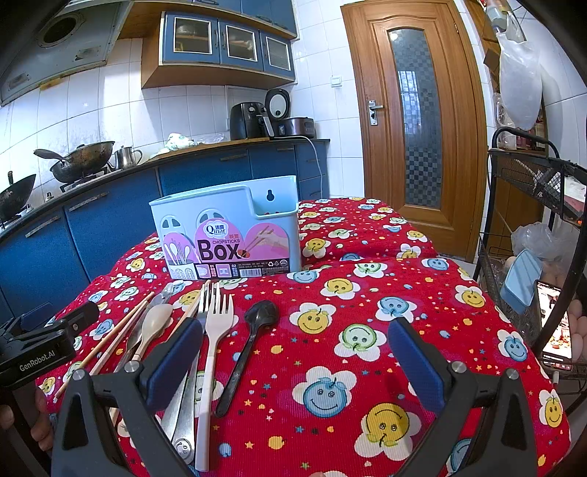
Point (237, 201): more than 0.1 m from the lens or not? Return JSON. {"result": true}
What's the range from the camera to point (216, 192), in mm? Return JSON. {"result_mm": 229}
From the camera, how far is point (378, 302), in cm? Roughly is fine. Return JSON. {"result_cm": 19}
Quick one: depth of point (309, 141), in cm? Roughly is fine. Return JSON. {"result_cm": 133}
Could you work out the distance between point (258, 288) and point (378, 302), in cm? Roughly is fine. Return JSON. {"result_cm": 12}
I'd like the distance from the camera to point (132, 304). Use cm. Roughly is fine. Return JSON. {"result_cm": 22}
